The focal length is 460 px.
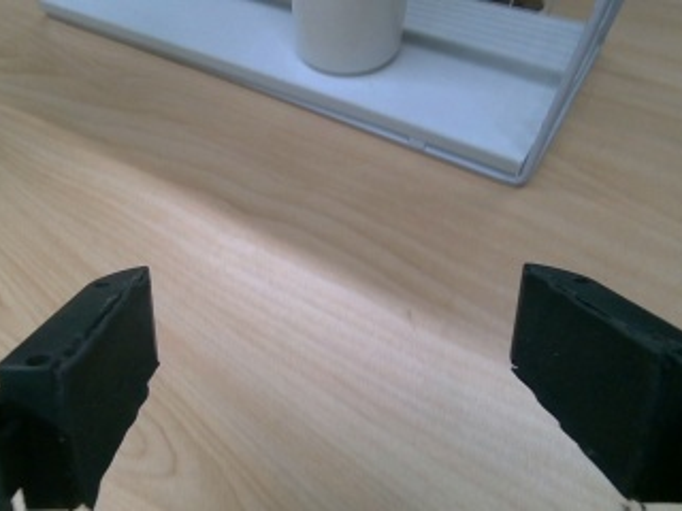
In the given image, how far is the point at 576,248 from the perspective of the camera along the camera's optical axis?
0.740 ft

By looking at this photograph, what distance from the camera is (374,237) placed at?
0.741 feet

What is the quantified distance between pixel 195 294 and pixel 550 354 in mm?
157

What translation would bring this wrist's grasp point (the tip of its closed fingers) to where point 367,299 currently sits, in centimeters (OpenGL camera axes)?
(1.4, -1.3, -9.2)

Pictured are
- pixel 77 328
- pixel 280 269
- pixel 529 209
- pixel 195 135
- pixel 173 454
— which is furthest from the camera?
pixel 195 135

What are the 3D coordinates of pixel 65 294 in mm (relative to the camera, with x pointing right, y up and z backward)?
(-127, -18, -201)

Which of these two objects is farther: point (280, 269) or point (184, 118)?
point (184, 118)

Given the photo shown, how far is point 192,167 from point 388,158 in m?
0.109

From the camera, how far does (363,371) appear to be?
185 millimetres

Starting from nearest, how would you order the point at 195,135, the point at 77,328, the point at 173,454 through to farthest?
the point at 77,328 < the point at 173,454 < the point at 195,135

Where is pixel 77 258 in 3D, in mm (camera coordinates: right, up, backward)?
(-127, -2, -213)

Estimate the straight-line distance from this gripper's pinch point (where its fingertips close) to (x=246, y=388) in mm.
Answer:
88

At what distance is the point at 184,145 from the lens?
0.861ft

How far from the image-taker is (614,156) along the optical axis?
26.4 cm

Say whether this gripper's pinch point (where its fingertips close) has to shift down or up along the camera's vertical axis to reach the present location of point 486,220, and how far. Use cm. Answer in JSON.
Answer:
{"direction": "up", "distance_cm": 2.4}

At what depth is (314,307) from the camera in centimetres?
20.2

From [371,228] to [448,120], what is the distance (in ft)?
0.250

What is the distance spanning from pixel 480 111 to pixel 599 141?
0.071 m

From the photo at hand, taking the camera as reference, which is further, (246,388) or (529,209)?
(529,209)

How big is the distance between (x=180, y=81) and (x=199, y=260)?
6.02 inches

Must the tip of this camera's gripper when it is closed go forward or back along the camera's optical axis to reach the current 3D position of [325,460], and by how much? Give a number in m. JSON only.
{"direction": "forward", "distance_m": 0.052}

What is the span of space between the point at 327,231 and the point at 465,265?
66 mm

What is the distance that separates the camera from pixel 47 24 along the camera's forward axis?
0.351 m

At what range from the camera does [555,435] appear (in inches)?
6.83

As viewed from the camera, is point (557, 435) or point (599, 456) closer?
point (599, 456)

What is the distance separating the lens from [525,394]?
18.2cm

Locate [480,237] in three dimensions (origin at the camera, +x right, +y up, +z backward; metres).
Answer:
(0.066, 0.009, -0.227)
